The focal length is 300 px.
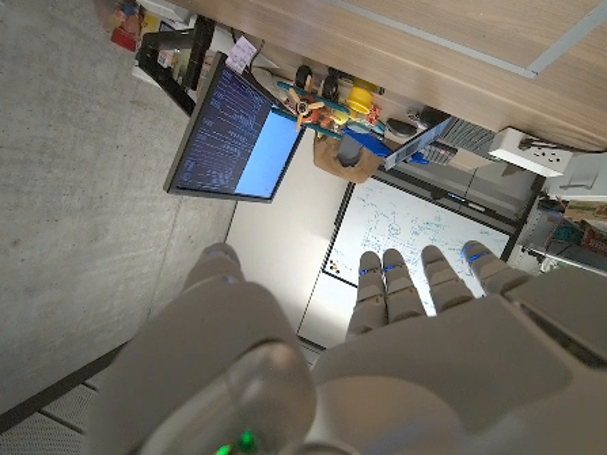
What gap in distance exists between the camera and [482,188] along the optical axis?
7.110 ft

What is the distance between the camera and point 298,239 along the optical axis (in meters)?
2.612

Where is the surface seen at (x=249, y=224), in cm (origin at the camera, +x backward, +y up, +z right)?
(-273.1, 1.6, -45.8)

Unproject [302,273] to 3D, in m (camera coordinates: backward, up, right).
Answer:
(-2.619, -0.373, 0.003)

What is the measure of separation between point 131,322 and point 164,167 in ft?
2.994

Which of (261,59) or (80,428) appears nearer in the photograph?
(261,59)

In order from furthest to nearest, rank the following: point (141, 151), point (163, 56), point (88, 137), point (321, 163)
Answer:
point (321, 163)
point (141, 151)
point (88, 137)
point (163, 56)

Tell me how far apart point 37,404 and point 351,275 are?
70.67 inches

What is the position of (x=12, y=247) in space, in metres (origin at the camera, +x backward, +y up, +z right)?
(-1.202, -0.071, -1.017)

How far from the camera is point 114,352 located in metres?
1.884

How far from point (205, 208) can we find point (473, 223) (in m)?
1.937

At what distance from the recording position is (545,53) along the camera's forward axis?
34.9 centimetres

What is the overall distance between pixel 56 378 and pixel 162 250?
2.463ft

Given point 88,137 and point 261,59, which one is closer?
point 261,59

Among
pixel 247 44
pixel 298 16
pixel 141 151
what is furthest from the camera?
pixel 141 151

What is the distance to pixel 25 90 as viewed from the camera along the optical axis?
1.072 metres

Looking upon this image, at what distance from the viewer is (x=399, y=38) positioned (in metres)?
0.475

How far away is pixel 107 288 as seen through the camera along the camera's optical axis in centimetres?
169.7

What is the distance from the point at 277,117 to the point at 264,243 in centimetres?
163.5

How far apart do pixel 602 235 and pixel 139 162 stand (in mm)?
2785

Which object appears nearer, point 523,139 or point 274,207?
point 523,139

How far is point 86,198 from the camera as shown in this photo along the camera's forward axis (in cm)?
140.2

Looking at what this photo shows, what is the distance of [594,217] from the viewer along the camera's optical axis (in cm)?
141.8
